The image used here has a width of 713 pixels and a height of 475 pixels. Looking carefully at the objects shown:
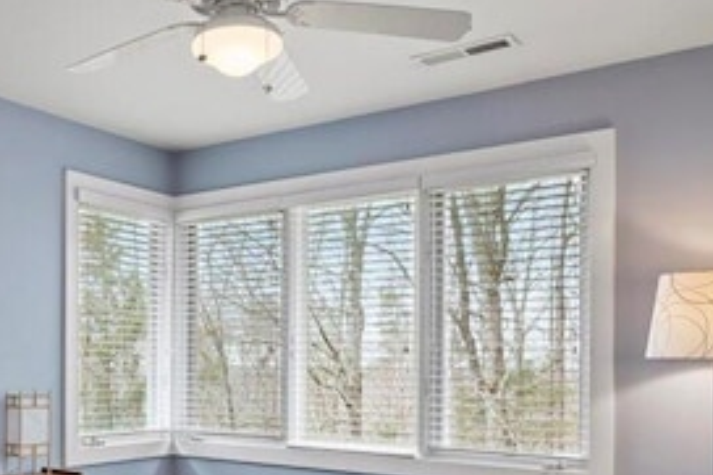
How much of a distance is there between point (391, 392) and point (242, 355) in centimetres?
98

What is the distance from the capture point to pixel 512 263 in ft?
13.7

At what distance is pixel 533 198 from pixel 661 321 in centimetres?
100

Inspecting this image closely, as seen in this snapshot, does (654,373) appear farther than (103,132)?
No

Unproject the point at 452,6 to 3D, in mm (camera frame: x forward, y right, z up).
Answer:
(3321, 317, 820)

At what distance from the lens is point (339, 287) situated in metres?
4.61

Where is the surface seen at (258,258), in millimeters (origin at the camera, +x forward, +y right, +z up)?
(4865, -584, -127)

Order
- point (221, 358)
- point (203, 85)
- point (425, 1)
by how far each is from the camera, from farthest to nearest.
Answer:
point (221, 358) → point (203, 85) → point (425, 1)

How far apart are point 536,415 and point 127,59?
2442 mm

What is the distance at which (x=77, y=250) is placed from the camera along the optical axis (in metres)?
4.40

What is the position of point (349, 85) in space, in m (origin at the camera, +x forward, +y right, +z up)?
(4.15, -0.06, 0.70)

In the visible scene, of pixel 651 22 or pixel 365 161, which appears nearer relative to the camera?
pixel 651 22

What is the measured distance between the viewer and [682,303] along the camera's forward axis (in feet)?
10.9

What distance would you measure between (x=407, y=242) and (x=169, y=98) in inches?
55.5

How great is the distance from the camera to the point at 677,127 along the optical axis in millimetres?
3874

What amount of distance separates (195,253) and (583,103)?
230cm

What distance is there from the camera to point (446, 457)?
4137mm

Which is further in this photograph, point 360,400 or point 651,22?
point 360,400

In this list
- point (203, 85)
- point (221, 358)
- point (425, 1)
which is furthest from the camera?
point (221, 358)

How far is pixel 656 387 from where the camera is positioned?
375 centimetres

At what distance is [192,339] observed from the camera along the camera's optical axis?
5000 millimetres

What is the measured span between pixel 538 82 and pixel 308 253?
1433 mm

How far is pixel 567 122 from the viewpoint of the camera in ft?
13.5
